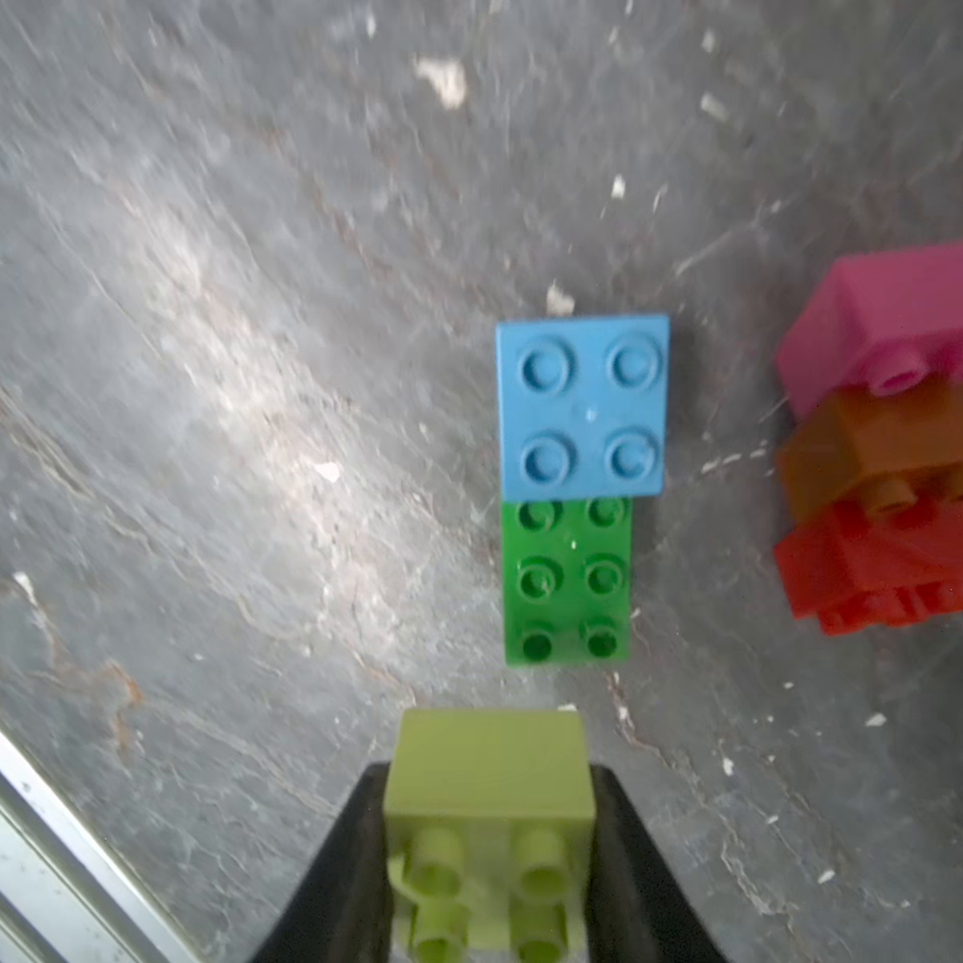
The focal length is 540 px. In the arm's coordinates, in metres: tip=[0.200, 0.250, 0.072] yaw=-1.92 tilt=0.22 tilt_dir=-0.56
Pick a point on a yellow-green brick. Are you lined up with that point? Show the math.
Yellow-green brick: at (490, 762)
Where the gripper would land: (501, 791)
Error right in the picture ≈ -0.002 m
Error up in the picture ≈ 0.012 m
Picture right, in the arm's axes = (cos(yaw), sin(yaw)) = (cos(-1.92), sin(-1.92)) = (-0.342, -0.940)
Picture up, in the arm's axes = (-sin(yaw), cos(yaw)) = (0.940, -0.342)
Move = error right * picture right + error up * picture up = -0.002 * (-0.342, -0.940) + 0.012 * (0.940, -0.342) = (0.012, -0.002) m
Target = tip + move = (0.200, 0.250) + (0.012, -0.002) = (0.212, 0.248) m
Length of the move = sqrt(0.012^2 + (-0.002)^2) = 0.012 m
Lined up (within 0.02 m)? 0.012 < 0.02, so yes
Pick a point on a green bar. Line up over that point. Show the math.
Green bar: at (569, 584)
Where the gripper would land: (501, 791)
Error right in the picture ≈ 0.018 m
Error up in the picture ≈ 0.017 m
Picture right, in the arm's axes = (cos(yaw), sin(yaw)) = (cos(-1.92), sin(-1.92)) = (-0.342, -0.940)
Picture up, in the arm's axes = (-sin(yaw), cos(yaw)) = (0.940, -0.342)
Move = error right * picture right + error up * picture up = 0.018 * (-0.342, -0.940) + 0.017 * (0.940, -0.342) = (0.010, -0.023) m
Target = tip + move = (0.200, 0.250) + (0.010, -0.023) = (0.210, 0.227) m
Length of the move = sqrt(0.010^2 + (-0.023)^2) = 0.025 m
Lined up before moving (within 0.02 m)? 0.025 >= 0.02, so no
